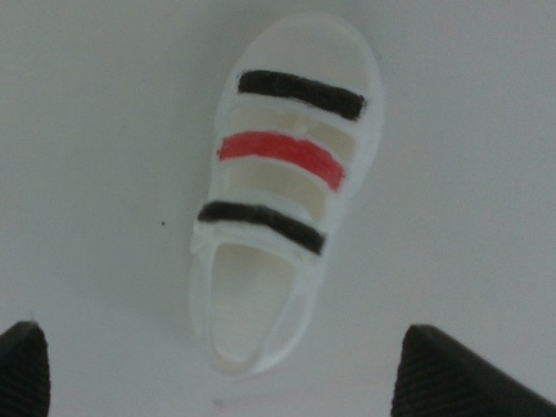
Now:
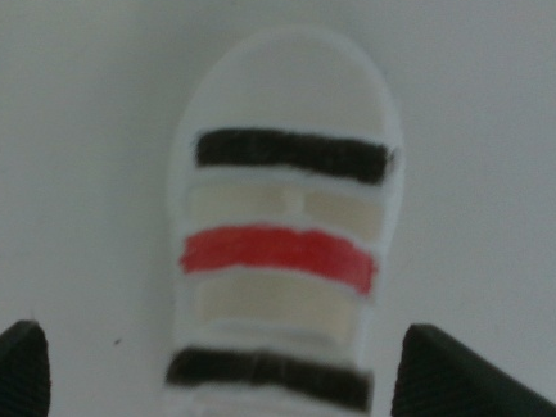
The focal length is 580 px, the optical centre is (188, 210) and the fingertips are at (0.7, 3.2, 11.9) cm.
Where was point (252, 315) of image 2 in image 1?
[258, 186]
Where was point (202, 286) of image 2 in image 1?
[229, 169]
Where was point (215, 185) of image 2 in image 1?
[248, 106]
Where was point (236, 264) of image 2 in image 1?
[253, 154]
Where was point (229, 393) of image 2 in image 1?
[235, 228]
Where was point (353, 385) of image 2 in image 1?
[314, 237]
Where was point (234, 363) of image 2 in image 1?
[241, 210]
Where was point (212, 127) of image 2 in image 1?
[252, 68]
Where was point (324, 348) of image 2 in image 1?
[300, 213]
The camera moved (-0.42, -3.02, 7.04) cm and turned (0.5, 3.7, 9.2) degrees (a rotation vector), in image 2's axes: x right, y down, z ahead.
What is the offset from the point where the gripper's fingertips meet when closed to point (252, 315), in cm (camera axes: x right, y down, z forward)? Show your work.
In image 1: (258, 186)
Lens distortion: small
Without the rotation = (258, 186) rotated by (-0.5, -3.7, -9.2) degrees = (216, 183)
Shift in y = 183 - 315 = -132 px
Pixels from centre = 183 - 210 = -27 px
Depth = (focal length * move down - pixels from centre * move ahead) / shift = (580 * (-3.02) - (-27) * 7.04) / (-132) = (-1751.6 - (-190.08)) / (-132) = -1561.52 / (-132) = 11.8 cm
Right of the camera = (x - centre x) * depth / focal length = (252 - 188) * 11.8 / 580 = 1.3 cm
Down from the camera = (y - centre y) * depth / focal length = (315 - 210) * 11.8 / 580 = 2.1 cm
From the fingertips = (right, down, depth) - fingertips = (1.3, 2.1, 11.8) - (0.7, 3.2, 11.9) = (0.6, -1.1, -0.1) cm
If I closed now, would that point be between the fingertips? yes
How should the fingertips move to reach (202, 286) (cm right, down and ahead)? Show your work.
In image 1: (229, 169)
Lens distortion: small
Without the rotation = (229, 169) rotated by (-0.5, -3.7, -9.2) degrees = (185, 171)
Shift in y = 171 - 286 = -115 px
Pixels from centre = 171 - 210 = -39 px
Depth = (focal length * move down - pixels from centre * move ahead) / shift = (580 * (-3.02) - (-39) * 7.04) / (-115) = (-1751.6 - (-274.56)) / (-115) = -1477.04 / (-115) = 12.8 cm
Right of the camera = (x - centre x) * depth / focal length = (202 - 188) * 12.8 / 580 = 0.3 cm
Down from the camera = (y - centre y) * depth / focal length = (286 - 210) * 12.8 / 580 = 1.7 cm
From the fingertips = (right, down, depth) - fingertips = (0.3, 1.7, 12.8) - (0.7, 3.2, 11.9) = (-0.4, -1.5, 0.9) cm
If I closed now, would that point be between the fingertips? maybe
